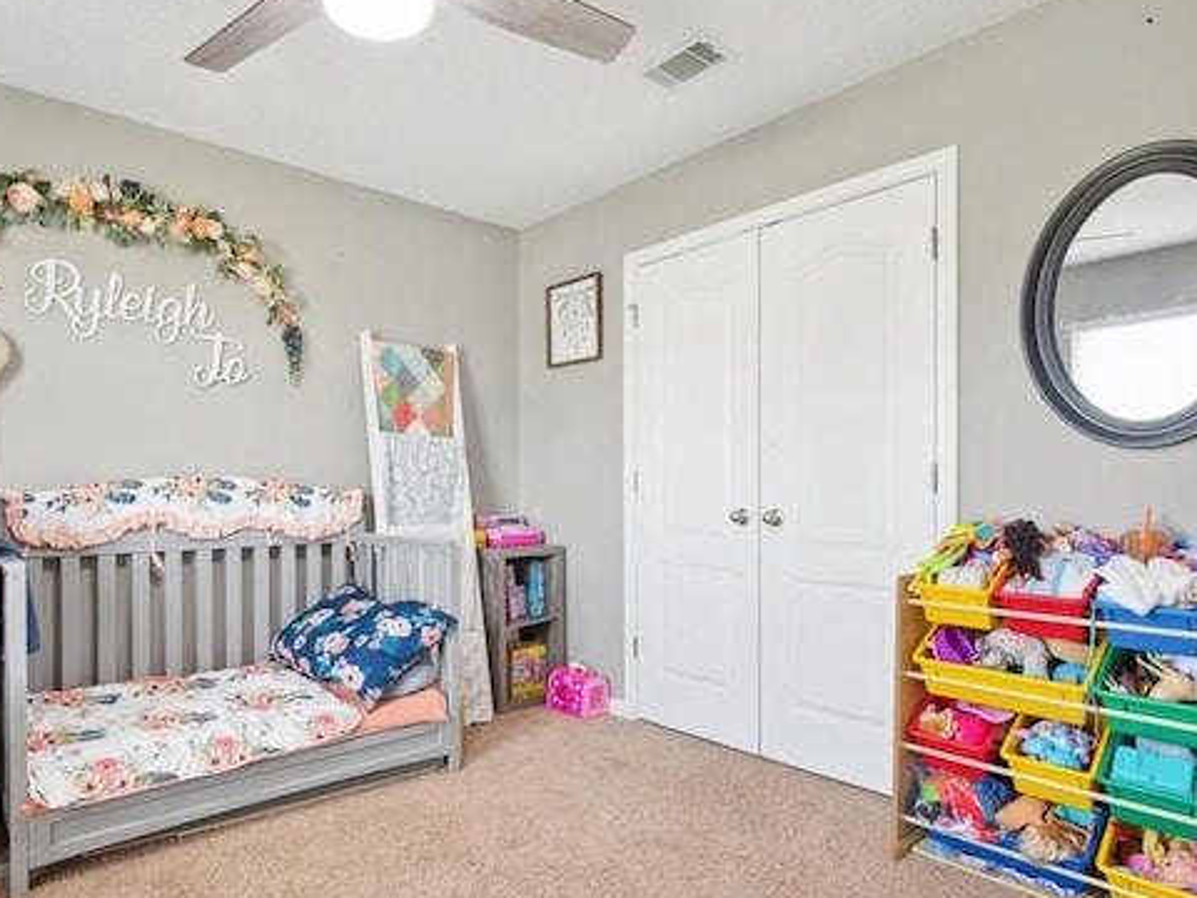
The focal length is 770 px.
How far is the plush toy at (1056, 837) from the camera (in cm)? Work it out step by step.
Endpoints: (1018, 839), (1086, 839)
Real size ≈ 17.2 cm
Apparent size = 1086 - 1018 = 68 px
Depth = focal length × real size / apparent size = 770 × 17.2 / 68 = 194.8 cm
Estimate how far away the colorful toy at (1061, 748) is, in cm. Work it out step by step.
Endpoints: (1018, 735), (1093, 754)
Real size ≈ 19.2 cm
Apparent size = √((1093 - 1018)² + (754 - 735)²) = 77 px
Depth = focal length × real size / apparent size = 770 × 19.2 / 77 = 192.0 cm
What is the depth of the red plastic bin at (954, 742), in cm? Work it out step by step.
Endpoints: (908, 724), (1000, 746)
Real size ≈ 25.7 cm
Apparent size = √((1000 - 908)² + (746 - 724)²) = 95 px
Depth = focal length × real size / apparent size = 770 × 25.7 / 95 = 208.3 cm
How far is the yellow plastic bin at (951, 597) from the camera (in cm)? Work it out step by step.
Endpoints: (910, 586), (1005, 577)
Real size ≈ 25.9 cm
Apparent size = √((1005 - 910)² + (586 - 577)²) = 95 px
Depth = focal length × real size / apparent size = 770 × 25.9 / 95 = 209.9 cm
